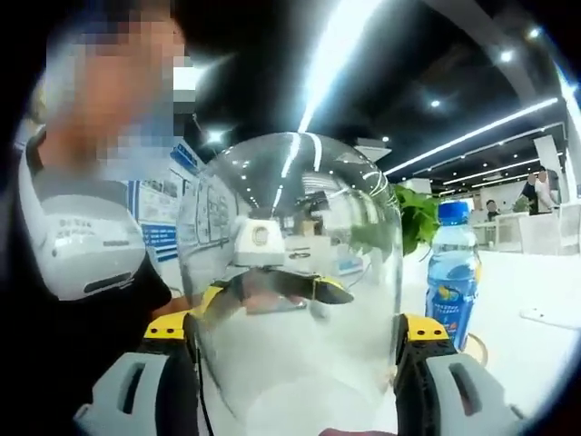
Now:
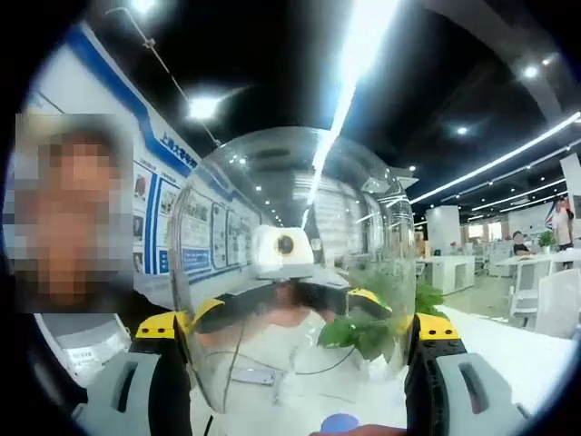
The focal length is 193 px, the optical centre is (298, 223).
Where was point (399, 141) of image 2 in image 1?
[374, 113]
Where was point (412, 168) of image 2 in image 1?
[385, 139]
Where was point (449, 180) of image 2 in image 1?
[421, 152]
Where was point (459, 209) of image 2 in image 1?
[431, 182]
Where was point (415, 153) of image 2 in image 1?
[388, 124]
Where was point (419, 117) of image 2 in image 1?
[394, 91]
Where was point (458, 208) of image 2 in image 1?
[430, 181]
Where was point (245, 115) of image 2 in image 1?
[225, 88]
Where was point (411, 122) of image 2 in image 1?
[386, 95]
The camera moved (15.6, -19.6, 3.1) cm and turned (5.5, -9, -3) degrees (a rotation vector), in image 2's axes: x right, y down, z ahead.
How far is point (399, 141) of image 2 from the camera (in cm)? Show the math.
In image 1: (374, 113)
Lens distortion: too large to triangulate
Depth by eye ≈ 252.0 cm
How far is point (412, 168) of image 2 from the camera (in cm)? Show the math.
In image 1: (385, 139)
Lens distortion: too large to triangulate
Depth by eye ≈ 314.5 cm
